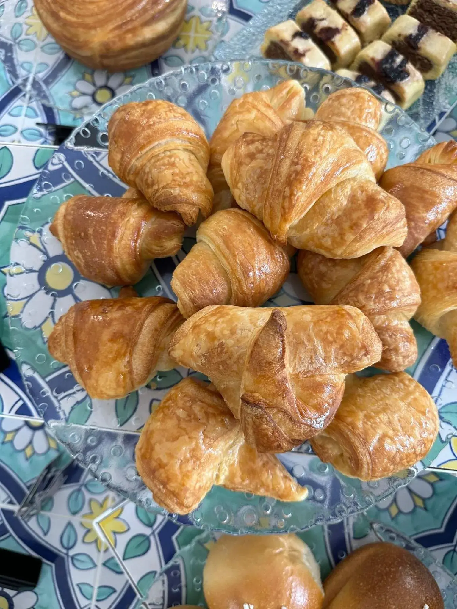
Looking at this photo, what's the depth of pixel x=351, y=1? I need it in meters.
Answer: 0.520 meters.
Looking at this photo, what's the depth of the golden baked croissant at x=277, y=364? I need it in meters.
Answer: 0.316 meters.
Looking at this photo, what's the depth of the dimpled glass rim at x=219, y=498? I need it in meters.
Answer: 0.409 meters.
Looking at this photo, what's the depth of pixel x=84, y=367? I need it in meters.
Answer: 0.374 meters.
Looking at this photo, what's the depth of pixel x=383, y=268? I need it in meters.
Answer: 0.360 meters.
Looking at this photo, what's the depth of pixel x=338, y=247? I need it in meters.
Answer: 0.361 meters.
